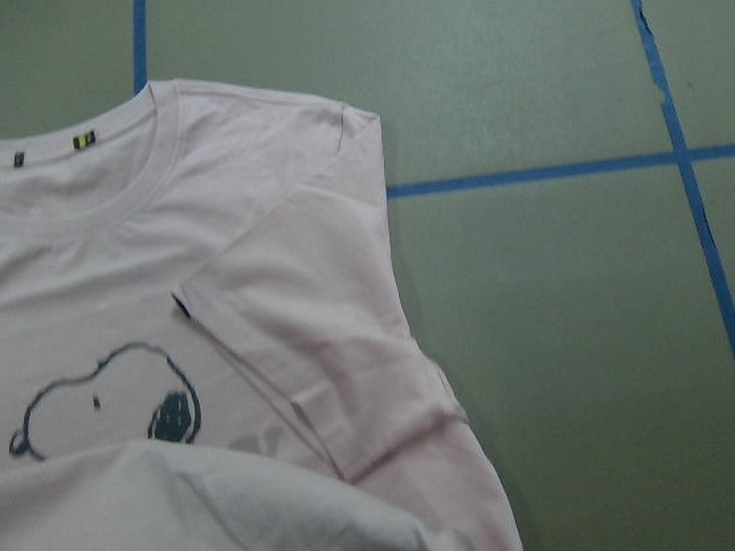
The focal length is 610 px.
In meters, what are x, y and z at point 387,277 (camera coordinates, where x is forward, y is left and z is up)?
(0.421, -0.014, -0.001)

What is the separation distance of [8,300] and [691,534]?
0.470 meters

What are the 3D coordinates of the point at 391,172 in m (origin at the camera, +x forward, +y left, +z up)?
(0.445, -0.017, 0.075)

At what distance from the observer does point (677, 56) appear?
1.518 ft

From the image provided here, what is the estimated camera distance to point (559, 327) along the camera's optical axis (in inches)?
15.99

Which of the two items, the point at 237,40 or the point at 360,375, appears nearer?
the point at 360,375

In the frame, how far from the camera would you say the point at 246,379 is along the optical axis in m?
0.408

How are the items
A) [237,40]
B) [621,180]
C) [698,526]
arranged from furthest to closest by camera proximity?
[237,40], [621,180], [698,526]

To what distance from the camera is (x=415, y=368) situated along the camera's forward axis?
0.403 m

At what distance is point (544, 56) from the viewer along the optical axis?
469mm

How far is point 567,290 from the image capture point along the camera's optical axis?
1.356ft

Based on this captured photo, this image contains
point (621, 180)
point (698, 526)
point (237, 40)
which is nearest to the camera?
point (698, 526)

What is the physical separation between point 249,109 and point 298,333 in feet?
0.584

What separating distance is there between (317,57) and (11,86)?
238 mm

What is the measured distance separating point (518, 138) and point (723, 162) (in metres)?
0.149

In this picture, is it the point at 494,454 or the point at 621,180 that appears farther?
the point at 621,180

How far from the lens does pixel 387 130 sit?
0.456 meters

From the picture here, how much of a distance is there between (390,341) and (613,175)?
202mm

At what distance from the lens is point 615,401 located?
391mm

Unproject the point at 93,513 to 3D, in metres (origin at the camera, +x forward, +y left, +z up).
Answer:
(0.370, 0.162, -0.141)

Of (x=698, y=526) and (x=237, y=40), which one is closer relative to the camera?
(x=698, y=526)

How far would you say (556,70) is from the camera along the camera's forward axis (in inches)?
18.28

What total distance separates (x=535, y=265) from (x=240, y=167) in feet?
0.736
